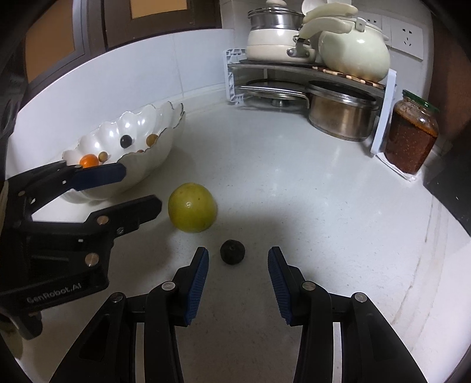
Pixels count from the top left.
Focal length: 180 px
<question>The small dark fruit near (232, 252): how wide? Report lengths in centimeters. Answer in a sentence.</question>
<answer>The width across the small dark fruit near (232, 252) works out to 2.2cm.</answer>
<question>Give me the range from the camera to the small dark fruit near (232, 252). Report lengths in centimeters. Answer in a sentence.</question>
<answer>Measured from the camera, the small dark fruit near (232, 252) is 15.1cm away.</answer>
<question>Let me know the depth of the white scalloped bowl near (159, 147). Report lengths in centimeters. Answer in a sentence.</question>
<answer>The distance from the camera to the white scalloped bowl near (159, 147) is 21.0cm.</answer>
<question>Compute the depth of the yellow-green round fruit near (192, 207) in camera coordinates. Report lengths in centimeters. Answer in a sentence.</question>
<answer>In camera coordinates, the yellow-green round fruit near (192, 207) has a depth of 15.8cm.</answer>
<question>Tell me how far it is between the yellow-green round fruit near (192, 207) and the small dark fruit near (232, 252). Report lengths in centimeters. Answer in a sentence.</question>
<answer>A straight line from the yellow-green round fruit near (192, 207) to the small dark fruit near (232, 252) would be 5.3cm long.</answer>
